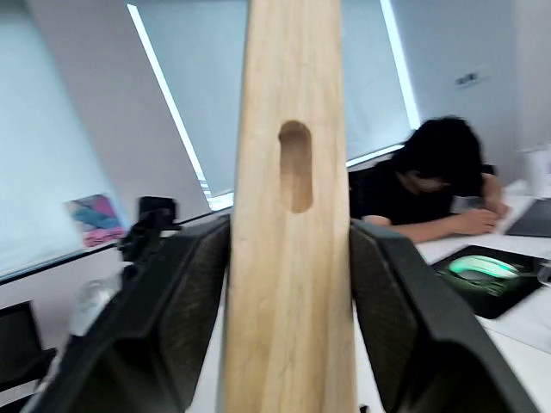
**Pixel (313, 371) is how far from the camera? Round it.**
The estimated depth of pixel (313, 371) from the camera is 8 cm.

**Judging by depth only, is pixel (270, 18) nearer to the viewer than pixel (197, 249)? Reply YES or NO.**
NO

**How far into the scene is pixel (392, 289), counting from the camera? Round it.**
The distance from the camera to pixel (392, 289) is 6 cm.

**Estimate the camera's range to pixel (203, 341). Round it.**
The camera is separated from pixel (203, 341) by 7 cm.

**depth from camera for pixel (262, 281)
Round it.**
The distance from the camera to pixel (262, 281) is 8 cm.

